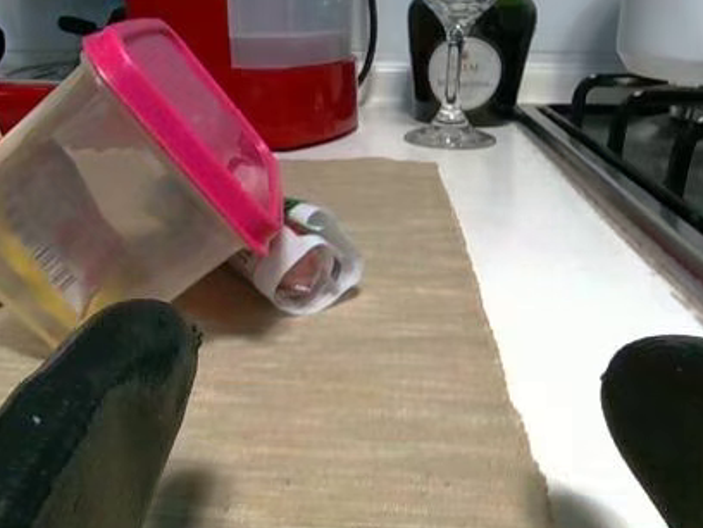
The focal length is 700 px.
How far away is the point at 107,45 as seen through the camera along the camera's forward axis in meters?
0.158

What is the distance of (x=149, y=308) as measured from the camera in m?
0.094

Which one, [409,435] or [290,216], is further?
[290,216]

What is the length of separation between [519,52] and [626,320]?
367 millimetres

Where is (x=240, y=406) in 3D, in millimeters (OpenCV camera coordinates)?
(-26, 33, 161)

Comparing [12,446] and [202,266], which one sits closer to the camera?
[12,446]

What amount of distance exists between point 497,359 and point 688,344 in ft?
0.314

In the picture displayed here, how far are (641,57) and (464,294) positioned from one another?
0.313 meters

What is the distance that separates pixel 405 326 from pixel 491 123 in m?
0.376

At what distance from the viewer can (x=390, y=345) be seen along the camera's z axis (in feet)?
0.621

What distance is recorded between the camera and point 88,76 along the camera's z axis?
0.158 m

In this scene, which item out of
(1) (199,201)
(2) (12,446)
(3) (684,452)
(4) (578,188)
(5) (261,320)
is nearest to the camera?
(2) (12,446)

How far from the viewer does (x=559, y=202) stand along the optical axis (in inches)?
13.34

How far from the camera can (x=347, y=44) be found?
0.491 m

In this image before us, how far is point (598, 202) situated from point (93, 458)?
1.010 ft

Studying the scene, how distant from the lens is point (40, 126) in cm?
16.2

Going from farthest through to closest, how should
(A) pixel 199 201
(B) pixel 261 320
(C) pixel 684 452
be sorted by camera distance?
(B) pixel 261 320
(A) pixel 199 201
(C) pixel 684 452

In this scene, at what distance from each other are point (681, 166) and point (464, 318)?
6.51 inches

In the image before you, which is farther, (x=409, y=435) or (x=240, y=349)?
(x=240, y=349)

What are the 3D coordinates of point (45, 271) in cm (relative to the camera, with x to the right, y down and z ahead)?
(-7.6, 0.2, 17.2)

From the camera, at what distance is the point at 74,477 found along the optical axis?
0.065m

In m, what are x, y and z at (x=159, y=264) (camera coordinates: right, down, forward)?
(-0.048, 0.000, 0.175)

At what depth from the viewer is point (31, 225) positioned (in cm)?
17.0
